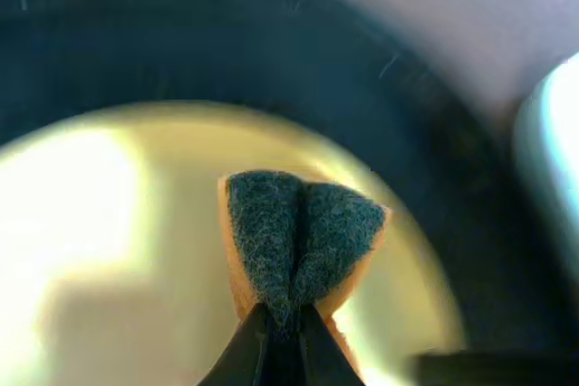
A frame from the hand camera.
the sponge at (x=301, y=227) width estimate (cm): 3.9
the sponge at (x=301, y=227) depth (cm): 10.2
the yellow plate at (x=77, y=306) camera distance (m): 0.112
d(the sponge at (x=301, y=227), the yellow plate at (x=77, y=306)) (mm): 74
